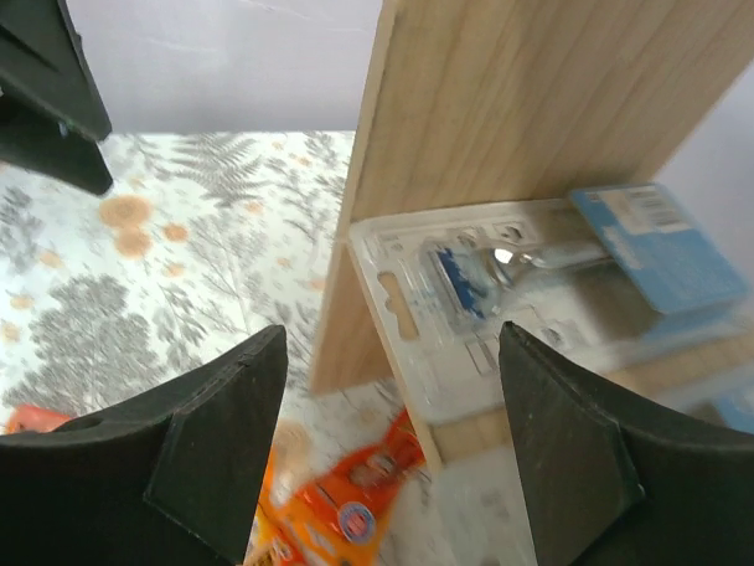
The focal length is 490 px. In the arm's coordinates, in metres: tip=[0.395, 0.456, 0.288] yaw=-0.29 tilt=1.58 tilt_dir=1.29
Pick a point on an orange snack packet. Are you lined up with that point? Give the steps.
Orange snack packet: at (335, 519)
Going straight down, the gripper lands at: (306, 524)
Error right in the image: about 0.019 m
Error up in the image: about 0.005 m
Image right, in the arm's axes = (cos(yaw), sin(yaw)) = (cos(-0.29), sin(-0.29)) = (0.958, -0.286)
Image up, in the arm's axes = (-sin(yaw), cos(yaw)) = (0.286, 0.958)
Move = error right * image right + error up * image up = 0.019 * (0.958, -0.286) + 0.005 * (0.286, 0.958) = (0.020, -0.001) m
Target = tip + move = (0.395, 0.456) + (0.020, -0.001) = (0.415, 0.455) m
Distance to move = sqrt(0.020^2 + (-0.001)^2) = 0.02002 m
Lined up (within 0.02 m)? 0.02002 >= 0.02, so no
